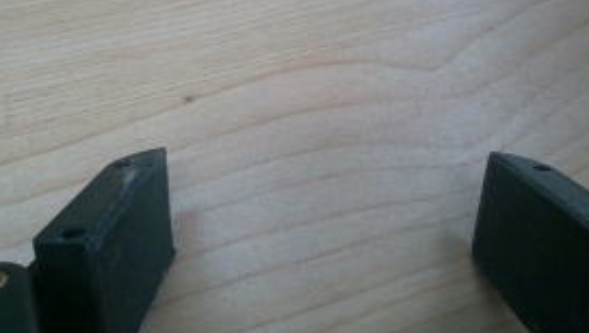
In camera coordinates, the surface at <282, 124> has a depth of 0.128 m.
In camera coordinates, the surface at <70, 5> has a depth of 0.144 m.
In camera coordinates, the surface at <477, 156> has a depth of 0.127 m.
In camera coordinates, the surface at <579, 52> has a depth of 0.142 m.
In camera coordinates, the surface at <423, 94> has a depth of 0.133 m.
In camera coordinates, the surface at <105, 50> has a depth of 0.136 m.
